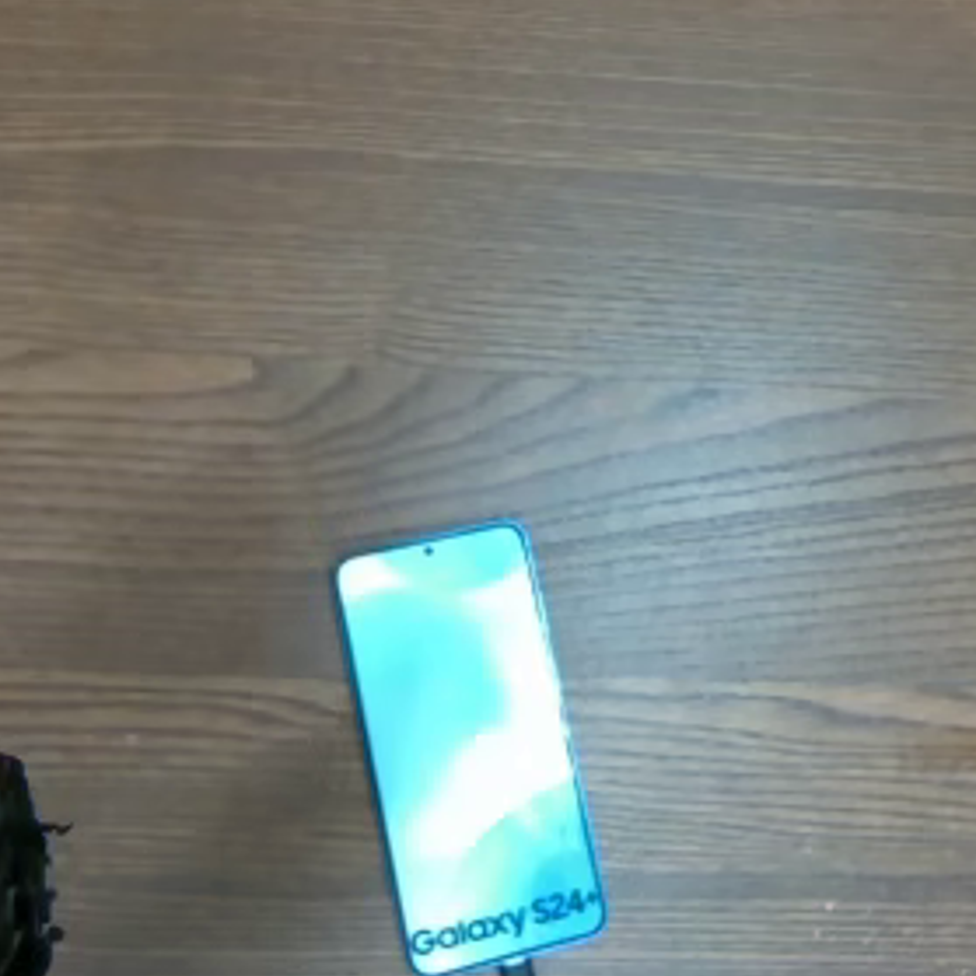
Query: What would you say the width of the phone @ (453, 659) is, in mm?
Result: 74
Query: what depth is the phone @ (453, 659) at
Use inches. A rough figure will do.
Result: 17
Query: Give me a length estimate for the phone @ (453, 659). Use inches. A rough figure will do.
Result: 6
